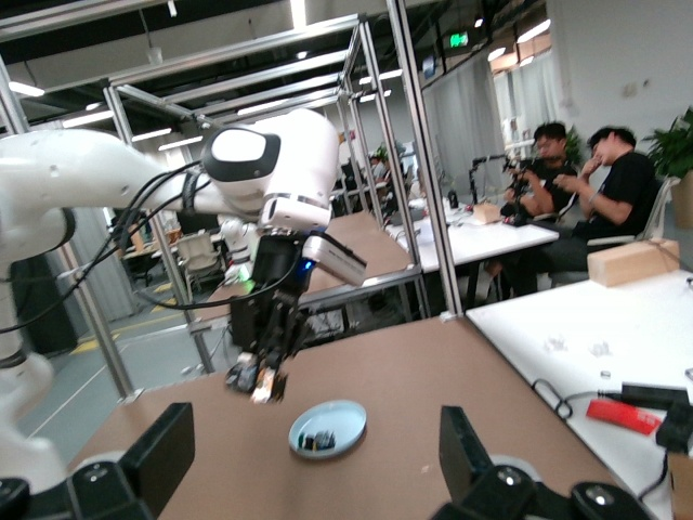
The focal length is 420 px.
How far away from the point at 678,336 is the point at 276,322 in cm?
103.7

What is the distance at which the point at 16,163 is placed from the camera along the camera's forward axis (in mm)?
549

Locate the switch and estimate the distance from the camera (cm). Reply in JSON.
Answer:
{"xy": [260, 379], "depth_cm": 51.2}

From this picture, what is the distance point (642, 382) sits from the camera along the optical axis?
35.03 inches

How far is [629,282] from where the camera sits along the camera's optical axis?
1367mm

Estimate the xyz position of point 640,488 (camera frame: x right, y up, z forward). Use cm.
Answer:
(46.3, -35.9, 66.0)

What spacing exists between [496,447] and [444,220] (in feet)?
2.38

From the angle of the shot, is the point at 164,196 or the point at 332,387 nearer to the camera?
the point at 164,196

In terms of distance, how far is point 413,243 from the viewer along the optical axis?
207.0 cm

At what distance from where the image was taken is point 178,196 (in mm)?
635

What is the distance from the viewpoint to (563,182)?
244.0cm

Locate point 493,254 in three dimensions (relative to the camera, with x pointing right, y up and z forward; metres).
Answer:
(0.757, 0.040, 2.200)

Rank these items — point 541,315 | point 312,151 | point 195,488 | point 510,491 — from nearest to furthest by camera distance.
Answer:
point 510,491
point 312,151
point 195,488
point 541,315

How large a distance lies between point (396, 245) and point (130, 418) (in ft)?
5.72

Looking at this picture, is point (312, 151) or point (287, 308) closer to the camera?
point (287, 308)

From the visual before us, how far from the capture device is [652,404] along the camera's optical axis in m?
0.81

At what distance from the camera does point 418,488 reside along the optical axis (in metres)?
0.76

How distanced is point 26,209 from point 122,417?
3.135ft

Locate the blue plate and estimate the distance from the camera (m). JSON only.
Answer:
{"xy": [341, 419], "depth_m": 0.997}
